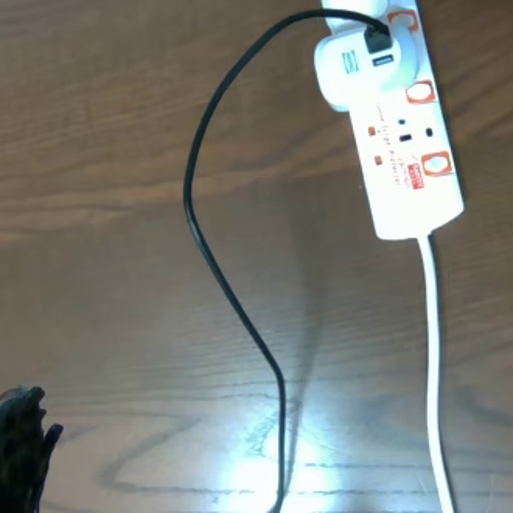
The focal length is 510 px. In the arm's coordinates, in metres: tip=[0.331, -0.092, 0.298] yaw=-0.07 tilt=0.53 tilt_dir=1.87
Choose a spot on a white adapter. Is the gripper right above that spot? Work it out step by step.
White adapter: at (376, 80)
Where the gripper would land: (355, 298)
Error right in the picture: about 0.018 m
Error up in the picture: about 0.152 m
Picture right, in the arm's axes = (cos(yaw), sin(yaw)) = (cos(-0.07), sin(-0.07)) = (0.998, -0.070)
Picture up, in the arm's axes = (-sin(yaw), cos(yaw)) = (0.070, 0.998)
Move = error right * picture right + error up * picture up = 0.018 * (0.998, -0.070) + 0.152 * (0.070, 0.998) = (0.029, 0.150) m
Goal = tip + move = (0.331, -0.092) + (0.029, 0.150) = (0.360, 0.058) m
Distance to move = sqrt(0.029^2 + 0.150^2) = 0.153 m
Lined up (within 0.02 m)? 0.153 >= 0.02, so no
